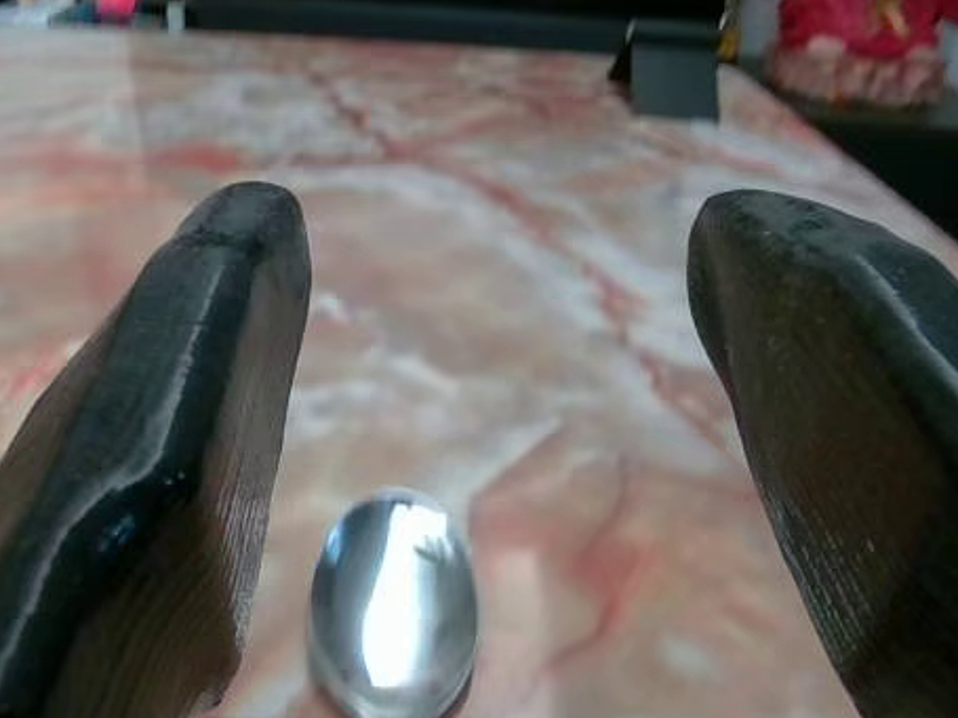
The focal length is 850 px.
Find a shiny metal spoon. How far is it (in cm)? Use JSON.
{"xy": [382, 676], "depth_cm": 19.5}
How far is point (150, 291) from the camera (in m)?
0.07
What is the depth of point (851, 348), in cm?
6.7
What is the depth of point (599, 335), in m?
0.36
